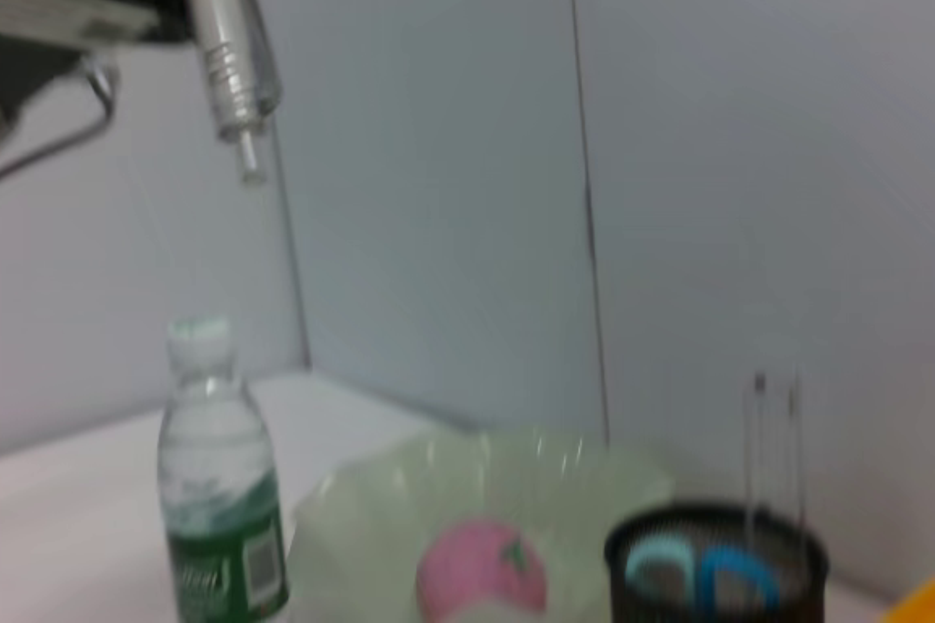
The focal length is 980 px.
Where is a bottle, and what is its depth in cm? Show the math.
Location: (216, 468)
Edge pixels: (160, 479), (274, 467)
Apparent size = √((274 − 160)² + (479 − 467)²) = 115 px
Physical size ≈ 5.6 cm
Distance from the camera = focal length × physical size / apparent size = 980 × 5.6 / 115 = 47.7 cm
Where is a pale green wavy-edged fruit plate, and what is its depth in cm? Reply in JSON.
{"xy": [563, 489], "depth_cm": 60.4}
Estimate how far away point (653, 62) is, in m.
0.587
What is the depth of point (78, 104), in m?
0.879
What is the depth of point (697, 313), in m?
0.589
